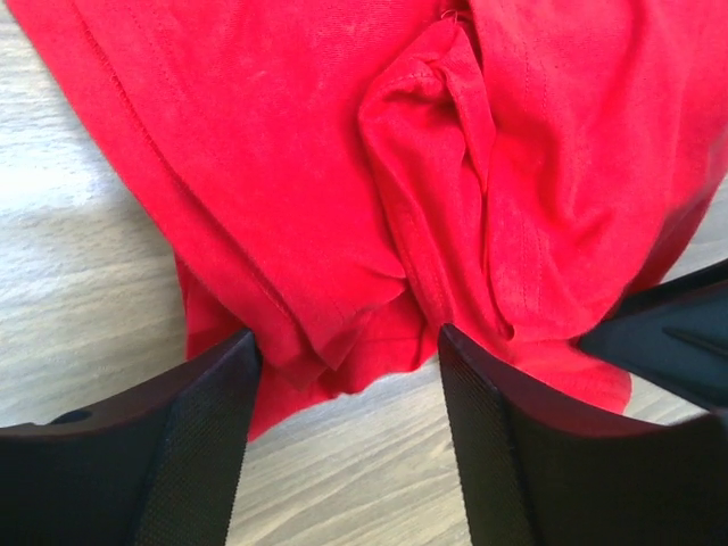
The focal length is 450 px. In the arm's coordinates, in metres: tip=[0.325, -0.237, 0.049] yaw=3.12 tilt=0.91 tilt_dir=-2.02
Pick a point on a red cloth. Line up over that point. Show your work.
Red cloth: pixel (367, 173)
Where the gripper would land: (342, 332)
Offset right in the picture ≈ 0.015 m
Offset up in the picture ≈ 0.056 m
Picture right, in the arm's axes = (cos(yaw), sin(yaw)) = (cos(3.12), sin(3.12)) = (-1.000, 0.022)
Picture up, in the arm's axes = (-sin(yaw), cos(yaw)) = (-0.022, -1.000)
Move = offset right × picture right + offset up × picture up = 0.015 × (-1.000, 0.022) + 0.056 × (-0.022, -1.000) = (-0.016, -0.056) m
New position = tip + move = (0.325, -0.237) + (-0.016, -0.056) = (0.309, -0.293) m
Length of the move = √((-0.016)² + (-0.056)²) = 0.058 m
Already lined up (within 0.02 m)? 0.058 ≥ 0.02, so no
